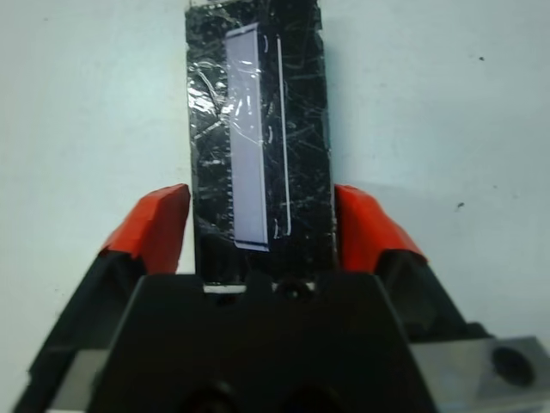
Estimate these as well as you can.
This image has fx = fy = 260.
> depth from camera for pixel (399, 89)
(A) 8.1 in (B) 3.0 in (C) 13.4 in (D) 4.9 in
(D)
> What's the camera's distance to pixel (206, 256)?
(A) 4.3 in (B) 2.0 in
(A)
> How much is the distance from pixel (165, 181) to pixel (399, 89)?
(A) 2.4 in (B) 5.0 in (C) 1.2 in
(B)
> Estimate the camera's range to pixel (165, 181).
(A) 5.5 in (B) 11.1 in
(A)
